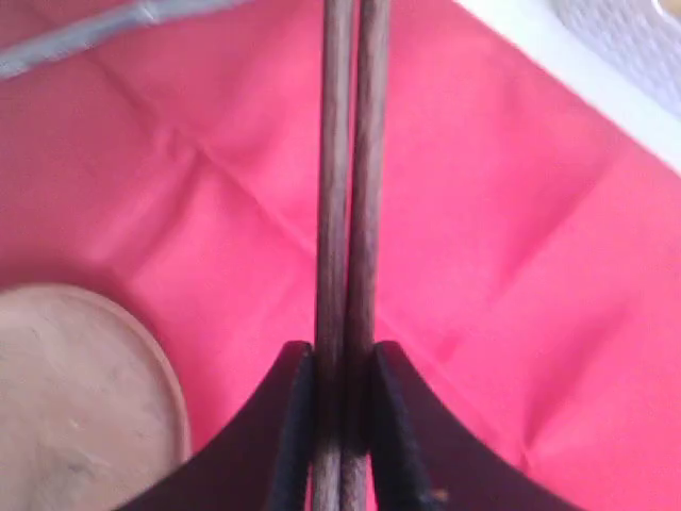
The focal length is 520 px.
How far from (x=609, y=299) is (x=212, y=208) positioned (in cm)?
19.5

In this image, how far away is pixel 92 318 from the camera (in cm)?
26.3

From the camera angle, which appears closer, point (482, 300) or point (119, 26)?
point (482, 300)

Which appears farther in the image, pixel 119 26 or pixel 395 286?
pixel 119 26

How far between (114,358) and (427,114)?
19.6 centimetres

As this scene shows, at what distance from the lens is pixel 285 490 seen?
0.067 metres

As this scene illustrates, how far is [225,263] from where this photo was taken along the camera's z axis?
264 millimetres

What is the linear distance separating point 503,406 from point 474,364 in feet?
0.072

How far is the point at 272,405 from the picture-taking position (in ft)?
0.287

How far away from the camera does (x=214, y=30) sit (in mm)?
279

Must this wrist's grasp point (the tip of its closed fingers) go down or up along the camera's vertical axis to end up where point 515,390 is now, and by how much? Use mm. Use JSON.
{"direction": "down", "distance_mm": 37}

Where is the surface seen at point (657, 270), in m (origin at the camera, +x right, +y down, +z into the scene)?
(0.145, 0.016, 0.240)

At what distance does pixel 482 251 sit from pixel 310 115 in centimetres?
11.0

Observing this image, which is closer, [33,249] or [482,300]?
[482,300]

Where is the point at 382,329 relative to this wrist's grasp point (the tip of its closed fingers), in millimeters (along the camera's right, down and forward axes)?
(20, 12, 131)

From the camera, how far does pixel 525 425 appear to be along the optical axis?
0.238m

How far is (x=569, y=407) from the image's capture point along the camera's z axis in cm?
23.7

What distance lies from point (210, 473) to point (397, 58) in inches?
9.28

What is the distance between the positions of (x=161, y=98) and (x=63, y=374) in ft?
0.485

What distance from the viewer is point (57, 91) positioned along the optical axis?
283 millimetres

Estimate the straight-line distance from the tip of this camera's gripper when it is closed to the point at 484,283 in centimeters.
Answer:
14.6

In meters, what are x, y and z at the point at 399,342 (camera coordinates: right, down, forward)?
(0.029, 0.051, 0.250)

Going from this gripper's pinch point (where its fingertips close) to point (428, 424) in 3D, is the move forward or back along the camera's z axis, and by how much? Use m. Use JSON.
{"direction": "back", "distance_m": 0.038}

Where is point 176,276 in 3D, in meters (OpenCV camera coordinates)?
(-0.082, 0.021, 0.267)

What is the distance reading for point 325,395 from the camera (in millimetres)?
101
